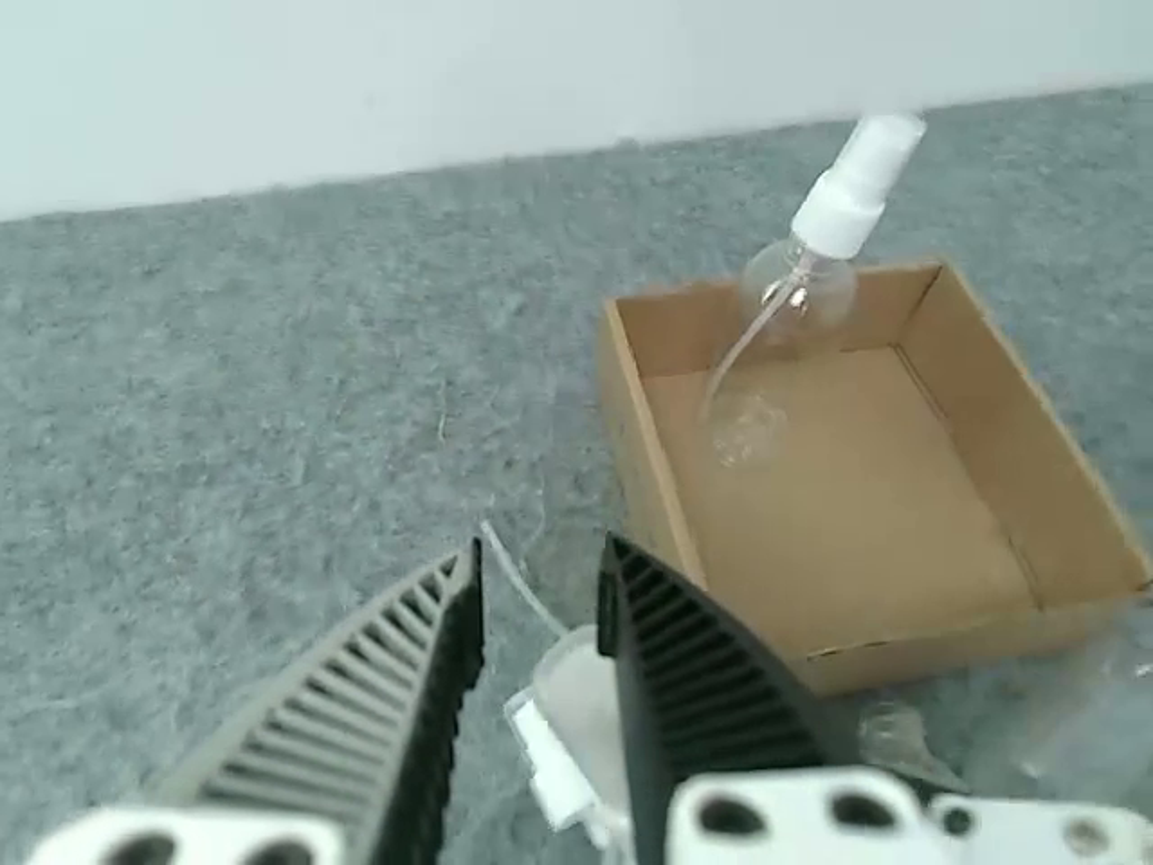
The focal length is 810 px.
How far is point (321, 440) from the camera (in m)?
0.32
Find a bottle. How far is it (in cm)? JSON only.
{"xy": [746, 418], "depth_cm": 33.9}
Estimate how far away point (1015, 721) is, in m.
0.26
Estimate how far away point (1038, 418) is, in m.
0.30
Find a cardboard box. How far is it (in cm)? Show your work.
Pixel: (930, 527)
Edges: (629, 515), (1062, 429)
Apparent size = √((1062 − 629)² + (515 − 429)²) = 441 px
Physical size ≈ 15.9 cm
Depth = focal length × physical size / apparent size = 810 × 15.9 / 441 = 29.2 cm
